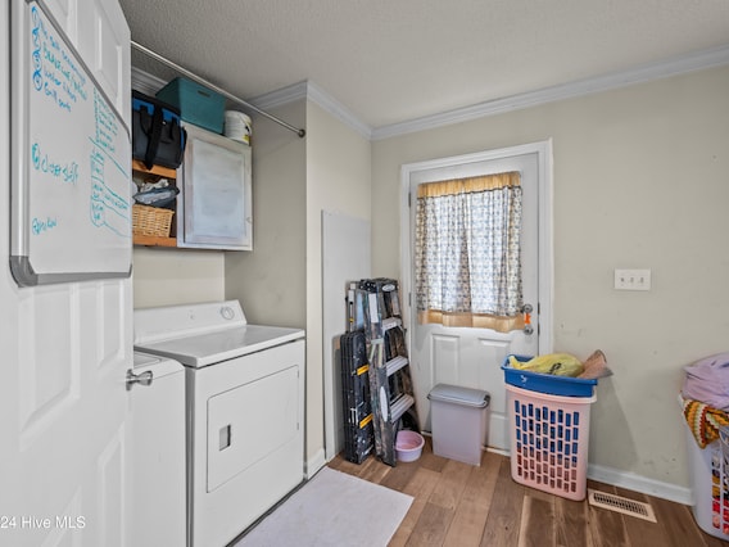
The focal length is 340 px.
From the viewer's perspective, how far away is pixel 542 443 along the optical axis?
1982 millimetres

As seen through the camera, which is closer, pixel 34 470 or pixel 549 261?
pixel 34 470

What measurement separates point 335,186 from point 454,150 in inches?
37.9

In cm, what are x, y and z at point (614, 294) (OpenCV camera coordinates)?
(156, 13, 205)

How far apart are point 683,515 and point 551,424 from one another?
0.78 metres

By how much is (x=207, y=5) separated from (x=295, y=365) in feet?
6.08

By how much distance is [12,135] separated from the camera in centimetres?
55

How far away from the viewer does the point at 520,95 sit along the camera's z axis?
7.54 ft

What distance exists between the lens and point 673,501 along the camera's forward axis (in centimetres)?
187

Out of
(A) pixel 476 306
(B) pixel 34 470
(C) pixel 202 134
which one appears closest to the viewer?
(B) pixel 34 470

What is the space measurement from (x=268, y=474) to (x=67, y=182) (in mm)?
1731

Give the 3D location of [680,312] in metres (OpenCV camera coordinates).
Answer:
(1.83, 0.23, 1.88)

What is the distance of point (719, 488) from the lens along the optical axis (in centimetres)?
158

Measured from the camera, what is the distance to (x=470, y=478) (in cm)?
214

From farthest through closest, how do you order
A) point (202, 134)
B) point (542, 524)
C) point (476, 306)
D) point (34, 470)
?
point (476, 306)
point (202, 134)
point (542, 524)
point (34, 470)

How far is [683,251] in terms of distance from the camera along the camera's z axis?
1872 mm

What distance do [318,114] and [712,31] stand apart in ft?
7.17

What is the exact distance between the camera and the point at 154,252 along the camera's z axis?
217 cm

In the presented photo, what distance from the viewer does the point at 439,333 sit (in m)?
2.68

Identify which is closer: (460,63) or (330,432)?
(460,63)

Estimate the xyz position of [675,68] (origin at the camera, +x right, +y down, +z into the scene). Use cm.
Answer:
(179, -118, 187)

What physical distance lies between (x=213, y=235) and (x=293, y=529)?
5.52 ft

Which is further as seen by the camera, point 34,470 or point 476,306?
point 476,306
